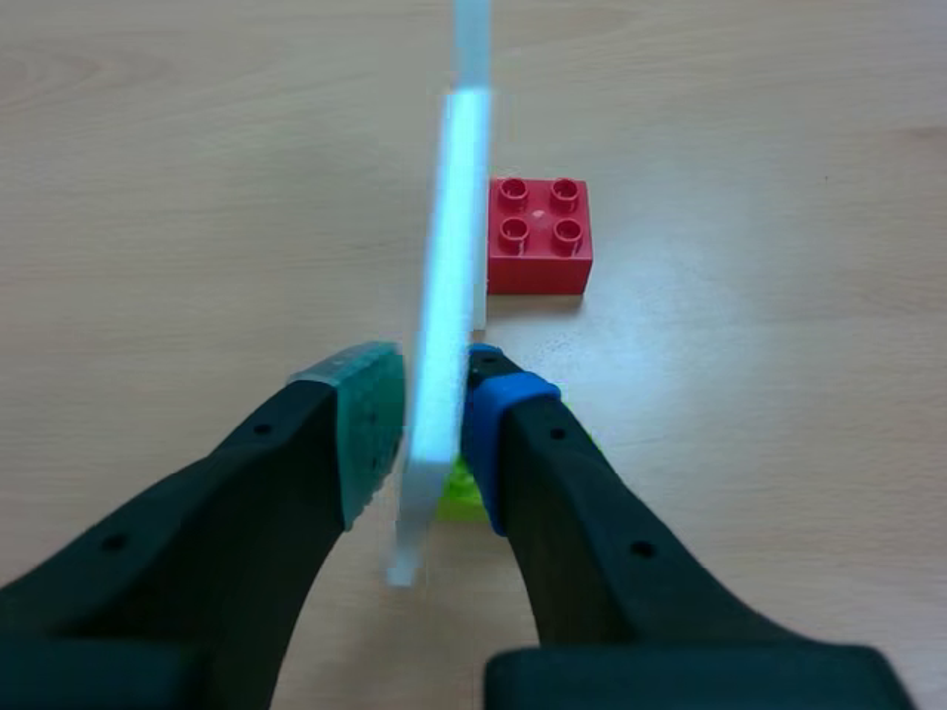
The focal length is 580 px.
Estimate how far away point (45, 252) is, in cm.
21.6
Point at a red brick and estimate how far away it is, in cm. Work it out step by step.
Position in the image: (539, 237)
Endpoints: (540, 181), (540, 295)
Apparent size = 295 − 181 = 114 px
Physical size ≈ 3.7 cm
Depth = focal length × physical size ÷ apparent size = 580 × 3.7 ÷ 114 = 18.8 cm
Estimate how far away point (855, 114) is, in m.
0.223
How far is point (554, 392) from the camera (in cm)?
9.6
